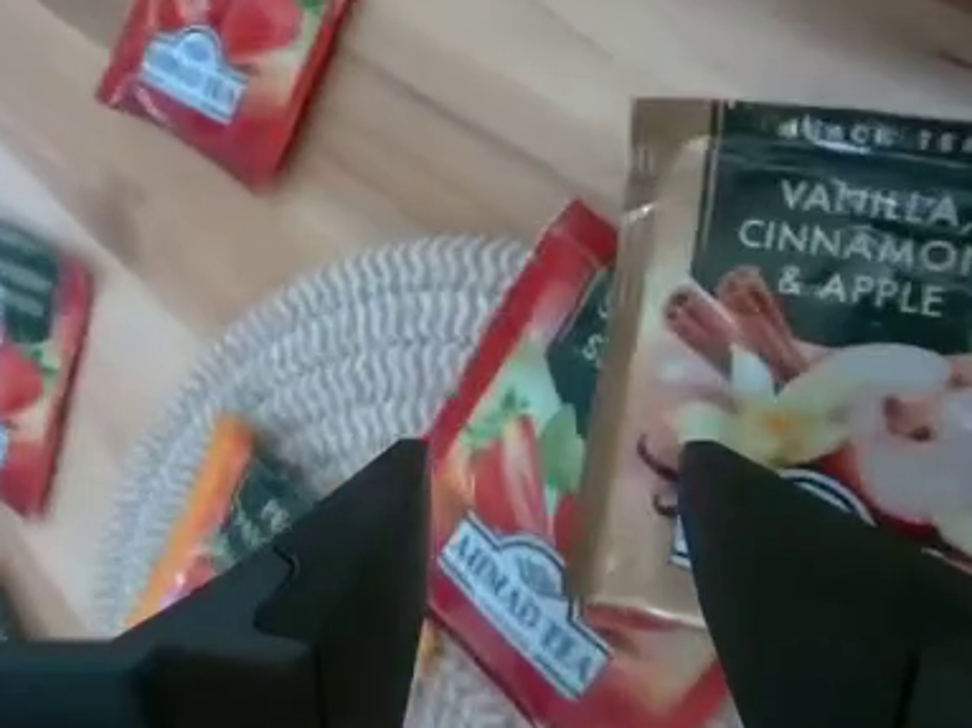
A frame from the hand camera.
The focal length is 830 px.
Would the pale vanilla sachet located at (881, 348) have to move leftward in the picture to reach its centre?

yes

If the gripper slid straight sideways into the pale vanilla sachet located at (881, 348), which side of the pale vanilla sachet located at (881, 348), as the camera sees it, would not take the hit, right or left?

right

